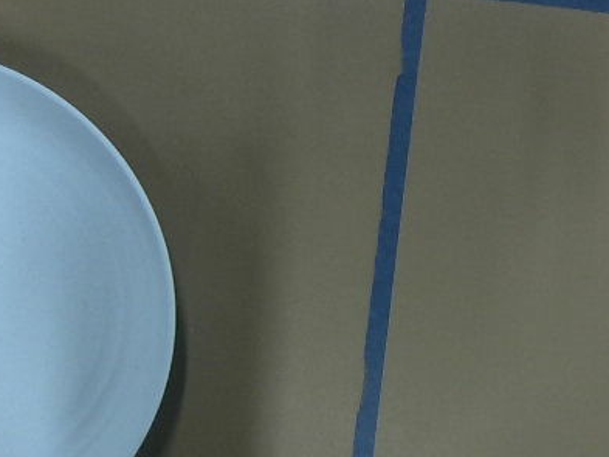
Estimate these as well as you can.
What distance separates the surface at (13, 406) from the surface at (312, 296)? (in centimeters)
15.0 cm

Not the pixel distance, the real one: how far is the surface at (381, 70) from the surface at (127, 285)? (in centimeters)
15.4 cm

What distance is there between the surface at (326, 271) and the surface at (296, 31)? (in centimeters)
11.4 cm

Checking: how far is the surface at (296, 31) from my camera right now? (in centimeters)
33.8 cm

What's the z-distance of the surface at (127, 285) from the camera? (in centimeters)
33.8 cm

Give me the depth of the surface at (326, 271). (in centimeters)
34.0 cm

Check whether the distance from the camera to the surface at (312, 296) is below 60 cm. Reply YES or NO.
YES

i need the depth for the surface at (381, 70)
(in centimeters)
33.5 cm

